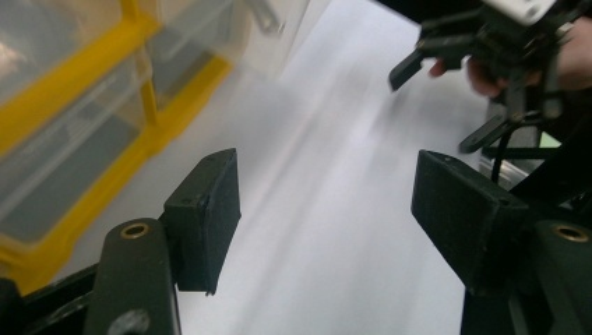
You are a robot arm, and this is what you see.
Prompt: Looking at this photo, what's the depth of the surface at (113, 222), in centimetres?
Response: Maybe 22.0 centimetres.

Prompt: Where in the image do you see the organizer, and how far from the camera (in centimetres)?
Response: (70, 105), 13.9 centimetres

